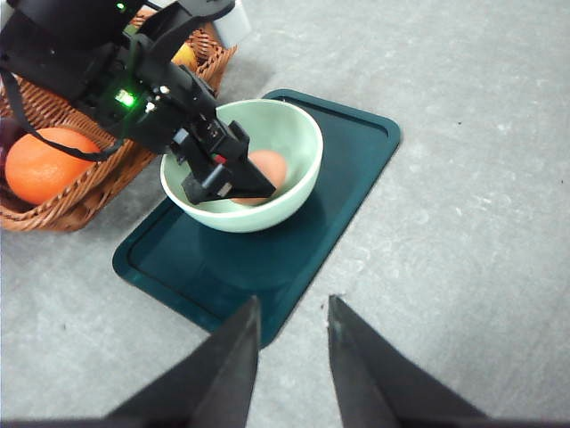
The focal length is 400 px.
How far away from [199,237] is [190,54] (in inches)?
7.80

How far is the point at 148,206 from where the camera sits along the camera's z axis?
15.36 inches

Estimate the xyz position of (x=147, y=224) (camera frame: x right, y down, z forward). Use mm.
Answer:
(-133, 10, 369)

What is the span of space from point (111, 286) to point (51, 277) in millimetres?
60

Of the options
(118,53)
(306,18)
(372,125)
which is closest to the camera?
(118,53)

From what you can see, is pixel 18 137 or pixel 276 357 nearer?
pixel 276 357

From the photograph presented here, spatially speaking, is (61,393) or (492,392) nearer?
(492,392)

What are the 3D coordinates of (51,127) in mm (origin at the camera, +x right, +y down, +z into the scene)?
(-276, -98, 462)

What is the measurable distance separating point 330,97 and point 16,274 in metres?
0.356

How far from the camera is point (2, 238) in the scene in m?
0.386

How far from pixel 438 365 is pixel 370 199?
0.490 feet

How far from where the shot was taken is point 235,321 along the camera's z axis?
0.105 meters

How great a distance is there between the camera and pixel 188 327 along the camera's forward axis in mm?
312

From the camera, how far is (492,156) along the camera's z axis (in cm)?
37.8

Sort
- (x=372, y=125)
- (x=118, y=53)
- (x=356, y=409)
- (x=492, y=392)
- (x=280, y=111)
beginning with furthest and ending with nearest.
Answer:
(x=372, y=125) → (x=280, y=111) → (x=492, y=392) → (x=118, y=53) → (x=356, y=409)

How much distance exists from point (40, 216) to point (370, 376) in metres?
0.314

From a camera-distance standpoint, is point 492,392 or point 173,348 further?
point 173,348

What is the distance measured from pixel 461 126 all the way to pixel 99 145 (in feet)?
1.253

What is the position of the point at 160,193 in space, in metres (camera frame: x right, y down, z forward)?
(-0.130, -0.019, 0.398)

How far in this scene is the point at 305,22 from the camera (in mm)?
555

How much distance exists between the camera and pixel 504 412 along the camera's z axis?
255mm

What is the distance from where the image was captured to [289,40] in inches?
20.99

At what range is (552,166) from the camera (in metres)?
0.363
